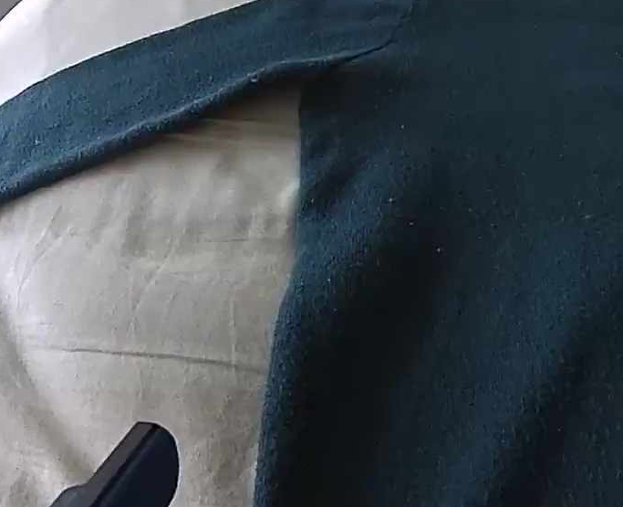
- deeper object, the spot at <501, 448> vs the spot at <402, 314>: the spot at <402, 314>
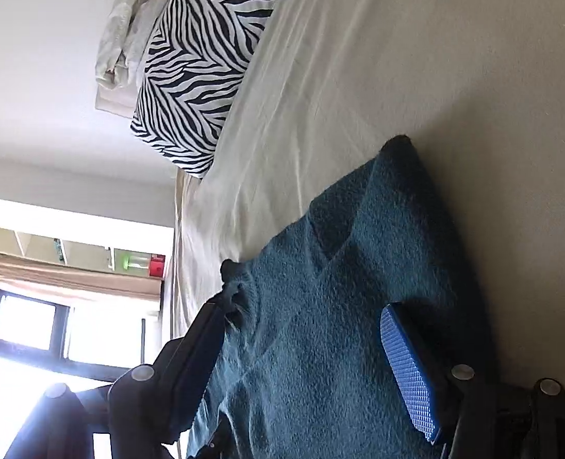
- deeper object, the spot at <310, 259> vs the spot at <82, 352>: the spot at <82, 352>
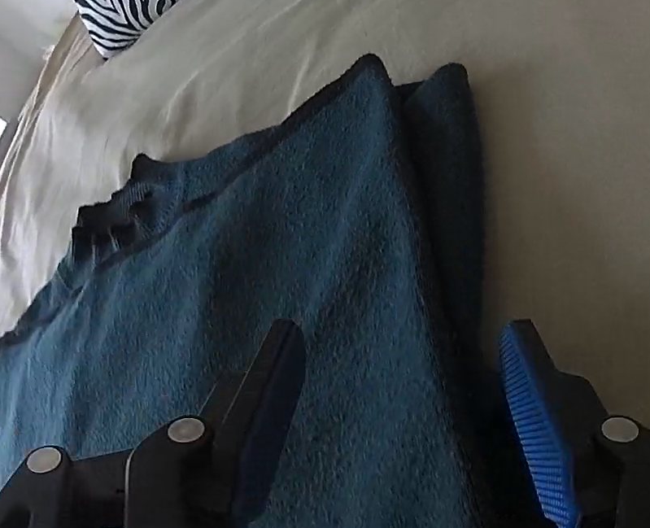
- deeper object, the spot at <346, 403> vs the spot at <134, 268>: the spot at <134, 268>
